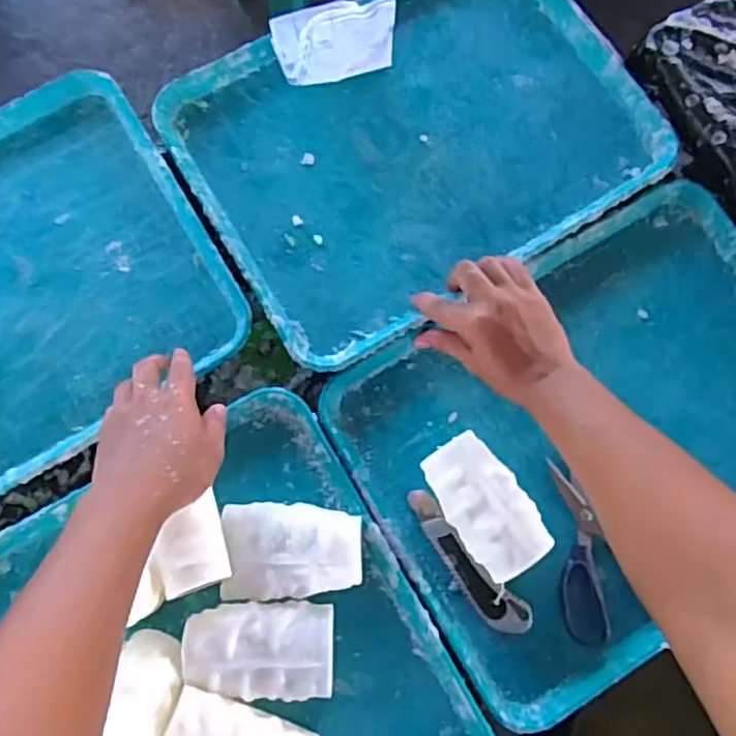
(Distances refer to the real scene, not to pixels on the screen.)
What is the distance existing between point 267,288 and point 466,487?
0.263 m

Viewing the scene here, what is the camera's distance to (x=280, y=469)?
60.3 cm

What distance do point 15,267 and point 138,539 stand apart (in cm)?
34.5

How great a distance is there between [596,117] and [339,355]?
0.369 metres

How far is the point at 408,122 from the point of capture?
673 mm

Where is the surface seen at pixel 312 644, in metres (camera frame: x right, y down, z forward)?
(-0.044, 0.218, 0.528)

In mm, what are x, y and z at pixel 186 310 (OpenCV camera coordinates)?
(-175, -56, 632)

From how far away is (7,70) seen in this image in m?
1.393

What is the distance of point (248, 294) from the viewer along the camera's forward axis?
2.068 feet

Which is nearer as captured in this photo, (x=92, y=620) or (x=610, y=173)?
(x=92, y=620)

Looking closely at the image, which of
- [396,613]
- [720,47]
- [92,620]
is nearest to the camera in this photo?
[92,620]

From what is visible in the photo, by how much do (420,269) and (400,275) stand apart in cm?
2.1

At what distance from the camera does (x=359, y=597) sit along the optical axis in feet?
1.898

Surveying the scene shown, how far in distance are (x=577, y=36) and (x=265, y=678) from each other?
0.684m

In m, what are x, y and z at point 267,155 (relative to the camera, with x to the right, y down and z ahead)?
(-0.103, -0.217, 0.663)

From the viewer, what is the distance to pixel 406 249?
642 mm

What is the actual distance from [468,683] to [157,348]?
401 mm

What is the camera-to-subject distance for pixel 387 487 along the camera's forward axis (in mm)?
601

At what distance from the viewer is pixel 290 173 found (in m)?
0.660

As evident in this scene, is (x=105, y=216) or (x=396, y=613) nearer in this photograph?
(x=396, y=613)

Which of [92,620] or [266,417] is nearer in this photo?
[92,620]

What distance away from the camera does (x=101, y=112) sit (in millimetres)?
666

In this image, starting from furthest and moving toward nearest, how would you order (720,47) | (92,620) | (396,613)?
(720,47) → (396,613) → (92,620)
